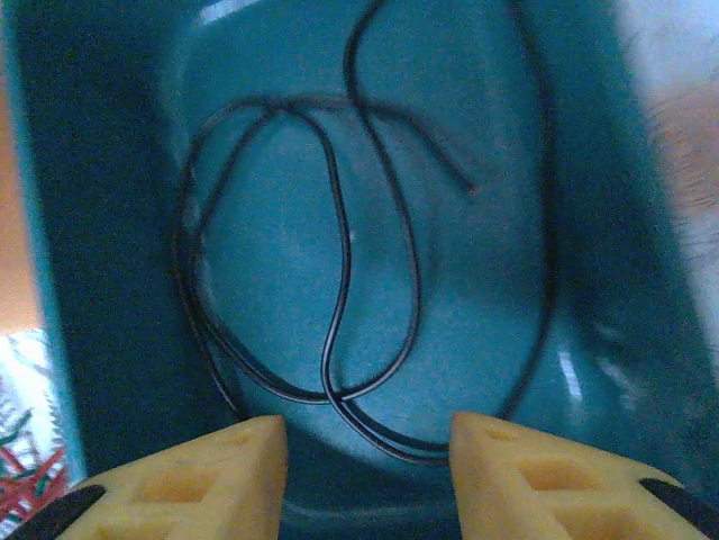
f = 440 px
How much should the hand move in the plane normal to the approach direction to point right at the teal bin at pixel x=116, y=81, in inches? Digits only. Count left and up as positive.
[3.9, 2.6]

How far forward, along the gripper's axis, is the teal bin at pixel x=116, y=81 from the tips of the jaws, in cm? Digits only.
12.0

